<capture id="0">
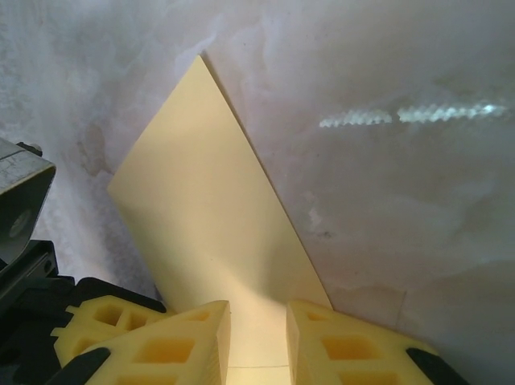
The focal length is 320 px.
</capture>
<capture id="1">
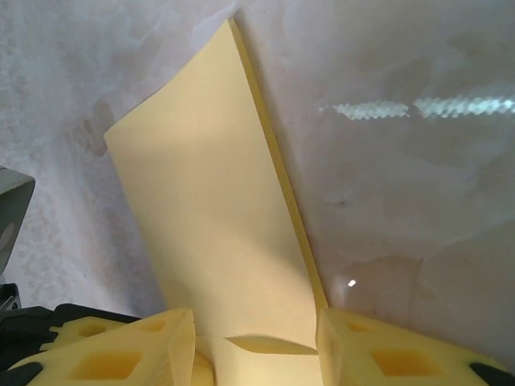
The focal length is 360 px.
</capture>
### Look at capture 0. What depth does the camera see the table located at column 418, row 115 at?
~5.7 cm

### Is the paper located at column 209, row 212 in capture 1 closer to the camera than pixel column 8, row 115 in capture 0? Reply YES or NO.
YES

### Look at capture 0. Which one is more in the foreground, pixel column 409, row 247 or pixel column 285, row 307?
Pixel column 409, row 247

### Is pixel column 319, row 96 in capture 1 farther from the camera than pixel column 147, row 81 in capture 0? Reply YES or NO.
NO

